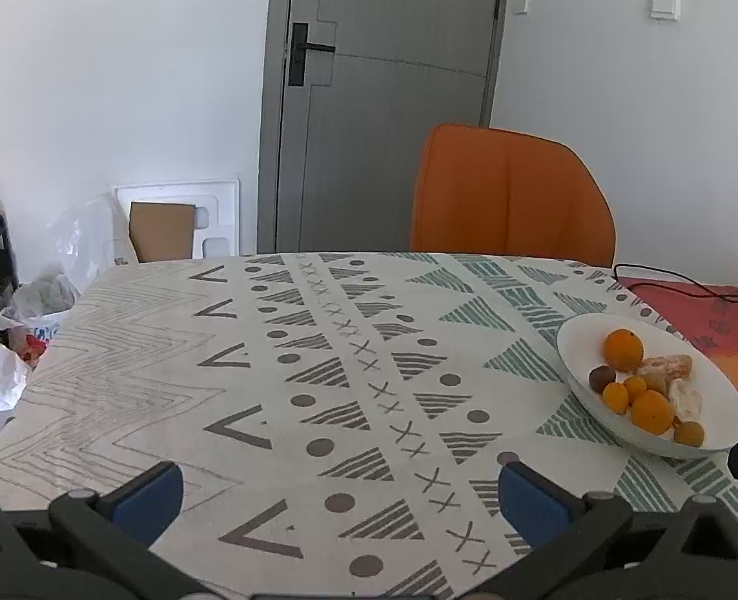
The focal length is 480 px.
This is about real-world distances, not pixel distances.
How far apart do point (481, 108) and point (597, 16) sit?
684 mm

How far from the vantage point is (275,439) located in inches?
11.96

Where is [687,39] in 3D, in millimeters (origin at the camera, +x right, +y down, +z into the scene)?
(791, -671, 866)

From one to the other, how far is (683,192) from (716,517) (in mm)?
1188

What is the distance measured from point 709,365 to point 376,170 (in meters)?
1.52

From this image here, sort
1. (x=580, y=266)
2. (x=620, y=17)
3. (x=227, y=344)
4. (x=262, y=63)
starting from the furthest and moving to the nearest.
(x=262, y=63) > (x=620, y=17) > (x=580, y=266) > (x=227, y=344)

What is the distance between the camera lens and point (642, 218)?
1.12 m

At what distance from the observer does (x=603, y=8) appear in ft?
3.68

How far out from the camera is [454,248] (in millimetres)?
846

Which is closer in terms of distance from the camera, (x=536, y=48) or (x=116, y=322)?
(x=116, y=322)

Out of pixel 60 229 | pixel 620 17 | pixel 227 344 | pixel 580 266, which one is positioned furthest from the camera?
pixel 60 229

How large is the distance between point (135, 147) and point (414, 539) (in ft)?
5.44

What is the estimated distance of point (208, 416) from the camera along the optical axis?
31.2cm

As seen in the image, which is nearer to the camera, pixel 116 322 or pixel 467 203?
pixel 116 322

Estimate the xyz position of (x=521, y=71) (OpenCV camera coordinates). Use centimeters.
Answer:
(56.4, -85.3, 157.3)

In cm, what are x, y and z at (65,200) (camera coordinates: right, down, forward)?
(-109.9, -39.6, 148.7)

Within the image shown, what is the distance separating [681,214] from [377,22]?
3.902 ft

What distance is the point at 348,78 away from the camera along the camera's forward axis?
5.248 ft

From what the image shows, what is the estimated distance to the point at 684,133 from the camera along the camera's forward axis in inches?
37.20

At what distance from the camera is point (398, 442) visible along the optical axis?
1.047ft

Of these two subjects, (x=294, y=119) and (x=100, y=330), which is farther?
(x=294, y=119)

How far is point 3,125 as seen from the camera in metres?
1.28

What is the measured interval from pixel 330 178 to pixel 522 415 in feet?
4.97
